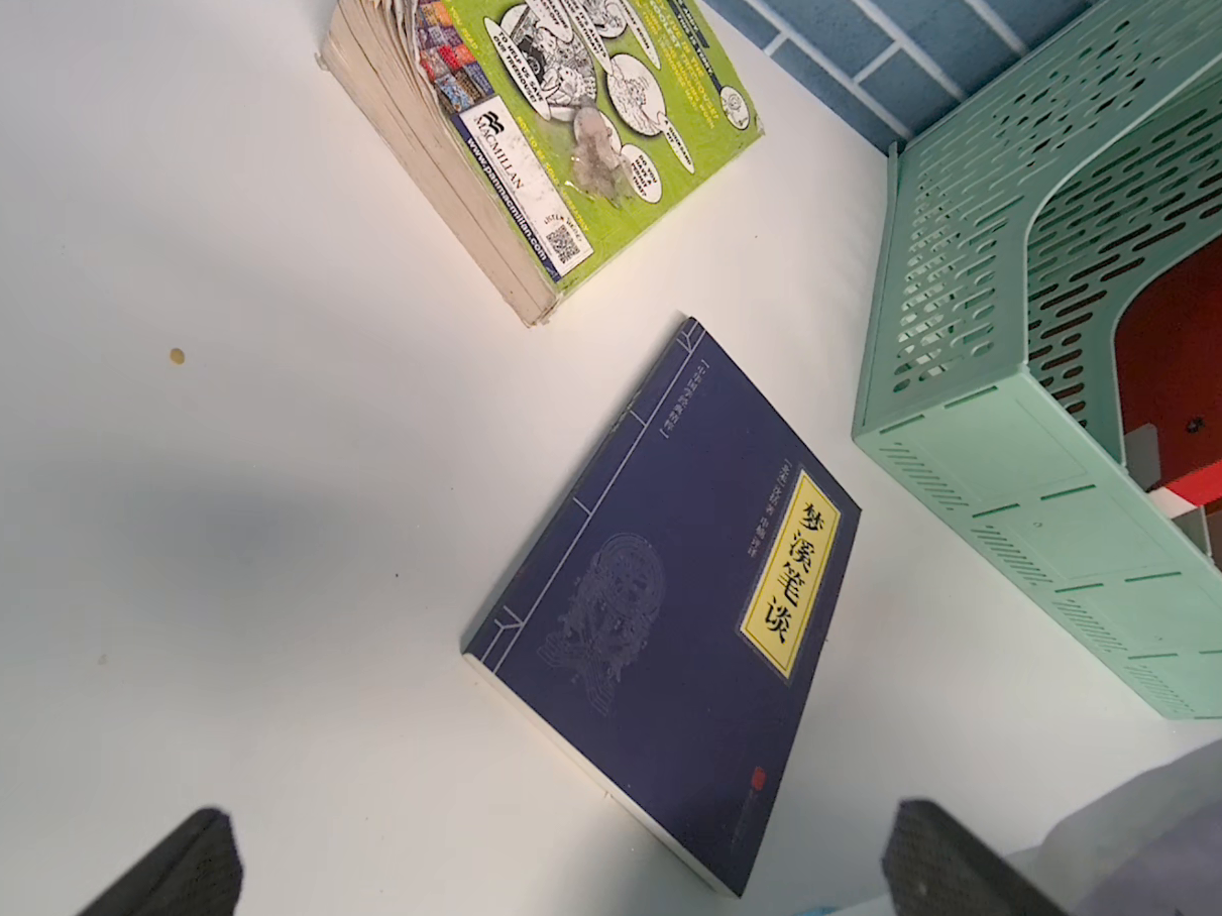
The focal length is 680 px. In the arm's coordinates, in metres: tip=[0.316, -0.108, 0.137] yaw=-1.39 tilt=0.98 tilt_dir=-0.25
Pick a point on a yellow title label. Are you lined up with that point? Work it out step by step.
Yellow title label: pixel (803, 541)
Going straight down, the gripper lands at: (330, 772)
Error right in the image ≈ 0.203 m
Error up in the image ≈ 0.085 m
Image right, in the arm's axes = (cos(yaw), sin(yaw)) = (cos(-1.39), sin(-1.39)) = (0.180, -0.984)
Image up, in the arm's axes = (-sin(yaw), cos(yaw)) = (0.984, 0.180)
Move = error right * image right + error up * image up = 0.203 * (0.180, -0.984) + 0.085 * (0.984, 0.180) = (0.120, -0.184) m
New position = tip + move = (0.316, -0.108) + (0.120, -0.184) = (0.436, -0.292) m
Length of the move = sqrt(0.120^2 + (-0.184)^2) = 0.220 m
Lined up (within 0.02 m)? 0.220 >= 0.02, so no
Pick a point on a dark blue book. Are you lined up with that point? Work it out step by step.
Dark blue book: pixel (649, 637)
Going straight down, the gripper lands at: (330, 772)
Error right in the image ≈ 0.111 m
Error up in the image ≈ 0.041 m
Image right, in the arm's axes = (cos(yaw), sin(yaw)) = (cos(-1.39), sin(-1.39)) = (0.180, -0.984)
Image up, in the arm's axes = (-sin(yaw), cos(yaw)) = (0.984, 0.180)
Move = error right * image right + error up * image up = 0.111 * (0.180, -0.984) + 0.041 * (0.984, 0.180) = (0.060, -0.102) m
New position = tip + move = (0.316, -0.108) + (0.060, -0.102) = (0.376, -0.210) m
Length of the move = sqrt(0.060^2 + (-0.102)^2) = 0.118 m
Lined up (within 0.02 m)? 0.118 >= 0.02, so no
